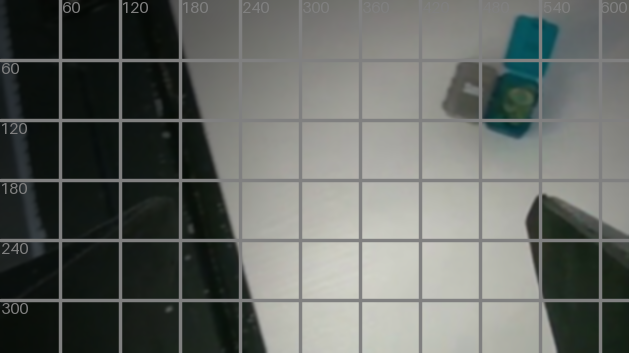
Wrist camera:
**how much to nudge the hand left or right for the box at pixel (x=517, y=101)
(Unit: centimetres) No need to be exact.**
11 right

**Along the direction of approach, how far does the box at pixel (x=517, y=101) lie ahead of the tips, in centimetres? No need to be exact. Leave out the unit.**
19

